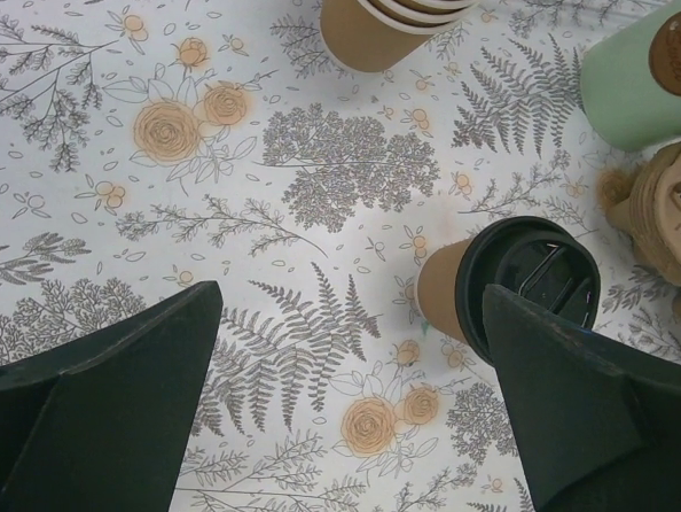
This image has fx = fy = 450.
To centre the black lid in the photo, should the camera be panned right or left?
Answer:
right
From the camera's view, is it untrue that the black lid is not to the left of the paper cup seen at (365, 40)?
Answer:
no
Taking the top-left corner as the origin, which would have the minimum y pixel coordinate, the black lid or the paper cup?
Answer:
the paper cup
